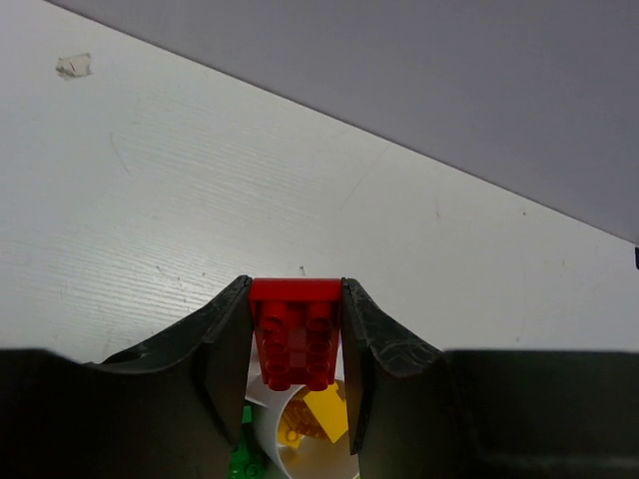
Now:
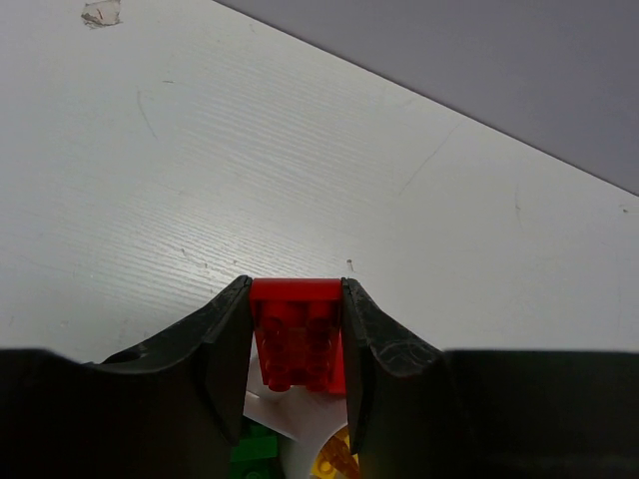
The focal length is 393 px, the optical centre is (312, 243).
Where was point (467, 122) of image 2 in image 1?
[392, 146]
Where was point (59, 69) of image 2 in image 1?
[37, 115]
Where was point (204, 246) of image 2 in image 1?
[176, 263]
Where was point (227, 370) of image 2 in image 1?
on the gripper
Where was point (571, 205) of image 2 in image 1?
[481, 210]
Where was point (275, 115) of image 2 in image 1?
[230, 147]
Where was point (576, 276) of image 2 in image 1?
[489, 269]
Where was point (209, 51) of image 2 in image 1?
[170, 95]
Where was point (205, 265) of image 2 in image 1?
[178, 279]
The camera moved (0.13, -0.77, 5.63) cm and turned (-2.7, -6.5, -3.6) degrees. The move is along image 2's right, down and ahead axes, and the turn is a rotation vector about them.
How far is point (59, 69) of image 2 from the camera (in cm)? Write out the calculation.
In image 1: (37, 115)
Lens distortion: small
With the camera's turn undone = (37, 115) rotated by (2.7, 6.5, 3.6) degrees = (103, 89)
Shift in x = 103 - 59 = 44 px
Pixels from centre = 103 - 312 = -209 px
Depth = (focal length · move right - pixels from centre · move ahead) / shift = (393 · 0.13 - (-209) · 5.63) / 44 = (51.09 - (-1176.67)) / 44 = 1227.76 / 44 = 27.9 cm
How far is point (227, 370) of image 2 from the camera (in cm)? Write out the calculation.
In image 1: it moves with the camera, so can't triangulate
Depth by eye ≈ 9.8 cm
